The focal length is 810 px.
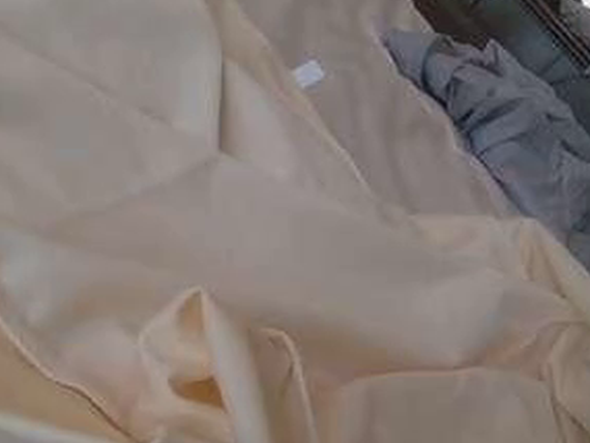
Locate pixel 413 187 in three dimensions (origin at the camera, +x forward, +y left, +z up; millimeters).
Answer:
(704, -99, 28)

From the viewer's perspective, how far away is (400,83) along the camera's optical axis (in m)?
0.99

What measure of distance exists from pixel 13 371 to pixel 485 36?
3.04 meters

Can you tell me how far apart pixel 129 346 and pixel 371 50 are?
81.3 centimetres

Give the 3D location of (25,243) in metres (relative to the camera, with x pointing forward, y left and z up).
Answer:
(0.242, 0.081, -0.006)

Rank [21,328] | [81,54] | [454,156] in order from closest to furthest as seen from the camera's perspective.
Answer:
[21,328] < [81,54] < [454,156]

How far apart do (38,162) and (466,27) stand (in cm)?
299.2

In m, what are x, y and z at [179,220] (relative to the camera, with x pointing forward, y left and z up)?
(0.335, 0.048, 0.000)

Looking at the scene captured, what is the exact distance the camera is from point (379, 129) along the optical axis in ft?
2.42

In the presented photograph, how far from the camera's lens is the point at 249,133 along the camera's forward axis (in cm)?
41.1

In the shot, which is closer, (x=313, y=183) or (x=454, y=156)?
(x=313, y=183)

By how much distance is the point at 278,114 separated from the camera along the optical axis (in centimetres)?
42.7

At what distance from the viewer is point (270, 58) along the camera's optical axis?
0.48m

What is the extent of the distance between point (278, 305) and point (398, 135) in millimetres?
469

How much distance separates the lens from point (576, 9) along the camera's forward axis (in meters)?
3.13

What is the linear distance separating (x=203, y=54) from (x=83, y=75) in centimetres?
7.8

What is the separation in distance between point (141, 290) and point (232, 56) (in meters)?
0.22

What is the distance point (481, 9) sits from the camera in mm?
3109

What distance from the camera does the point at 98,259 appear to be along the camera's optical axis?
0.854 feet

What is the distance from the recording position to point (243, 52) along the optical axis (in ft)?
1.52

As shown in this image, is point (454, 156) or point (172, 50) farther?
point (454, 156)

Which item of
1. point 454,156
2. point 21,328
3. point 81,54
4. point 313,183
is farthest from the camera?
point 454,156
